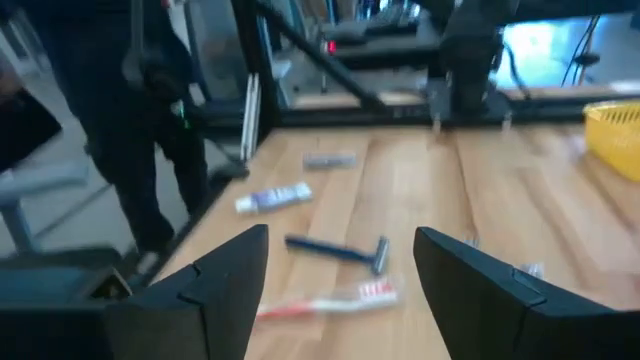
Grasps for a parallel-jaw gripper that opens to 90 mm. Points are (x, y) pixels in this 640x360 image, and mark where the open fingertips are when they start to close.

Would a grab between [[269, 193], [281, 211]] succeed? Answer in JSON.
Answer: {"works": true}

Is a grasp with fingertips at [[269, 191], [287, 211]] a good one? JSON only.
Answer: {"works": true}

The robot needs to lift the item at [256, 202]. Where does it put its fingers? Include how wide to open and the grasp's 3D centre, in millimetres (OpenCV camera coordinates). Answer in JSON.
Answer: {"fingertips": [[265, 189], [280, 217]], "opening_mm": 72, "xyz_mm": [-59, 28, 428]}

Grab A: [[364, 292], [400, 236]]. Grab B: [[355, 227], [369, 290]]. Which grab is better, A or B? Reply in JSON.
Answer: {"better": "A", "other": "slips"}

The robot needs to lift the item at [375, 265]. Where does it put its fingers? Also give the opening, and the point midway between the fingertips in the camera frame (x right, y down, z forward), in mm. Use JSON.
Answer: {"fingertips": [[320, 263], [403, 248]], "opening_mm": 86, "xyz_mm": [46, 76, 330]}

